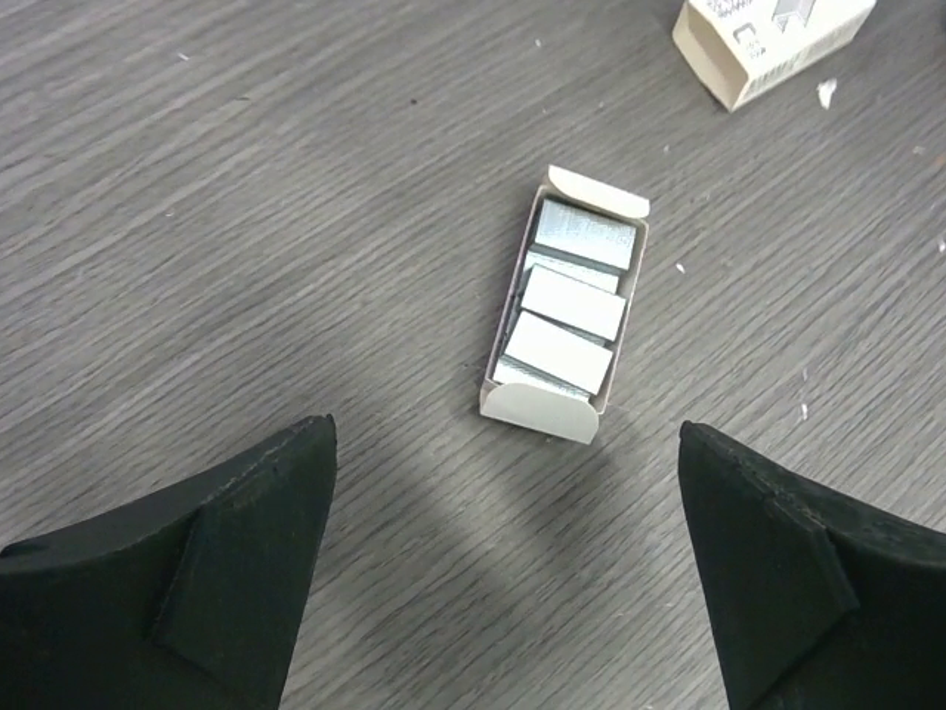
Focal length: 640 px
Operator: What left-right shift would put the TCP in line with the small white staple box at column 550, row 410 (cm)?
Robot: 1.1 centimetres right
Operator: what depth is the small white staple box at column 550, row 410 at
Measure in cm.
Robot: 15.6 centimetres
